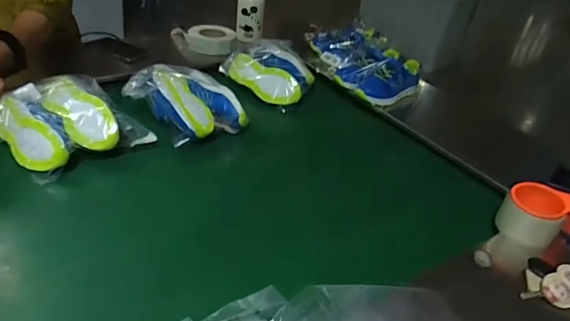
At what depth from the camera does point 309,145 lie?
902mm

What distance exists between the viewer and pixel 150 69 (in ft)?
2.928

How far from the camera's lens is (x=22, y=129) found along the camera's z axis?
72.3cm

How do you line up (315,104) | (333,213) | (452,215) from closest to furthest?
(452,215) < (333,213) < (315,104)

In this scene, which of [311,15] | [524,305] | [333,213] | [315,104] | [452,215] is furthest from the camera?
[311,15]

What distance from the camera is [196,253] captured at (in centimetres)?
82.7

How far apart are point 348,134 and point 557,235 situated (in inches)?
16.60

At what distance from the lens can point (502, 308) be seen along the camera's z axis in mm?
611

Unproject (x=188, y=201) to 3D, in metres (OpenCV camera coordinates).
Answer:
(-0.197, 0.084, 0.850)

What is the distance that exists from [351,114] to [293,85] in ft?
0.525

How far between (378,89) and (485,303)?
551mm

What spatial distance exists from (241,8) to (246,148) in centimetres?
55.7

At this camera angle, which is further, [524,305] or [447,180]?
[447,180]

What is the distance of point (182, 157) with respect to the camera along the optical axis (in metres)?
0.856

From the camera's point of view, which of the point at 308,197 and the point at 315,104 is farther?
the point at 315,104

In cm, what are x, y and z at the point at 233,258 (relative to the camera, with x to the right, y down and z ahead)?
(-10.3, 19.7, 83.8)

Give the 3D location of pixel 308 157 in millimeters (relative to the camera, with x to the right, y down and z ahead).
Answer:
(49, -5, 883)

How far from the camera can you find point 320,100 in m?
1.043

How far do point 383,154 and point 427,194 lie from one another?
123 millimetres

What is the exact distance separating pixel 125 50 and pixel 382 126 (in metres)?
0.733

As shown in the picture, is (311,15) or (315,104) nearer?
(315,104)

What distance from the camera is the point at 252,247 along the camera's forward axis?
33.43 inches

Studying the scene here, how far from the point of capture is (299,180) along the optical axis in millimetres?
869
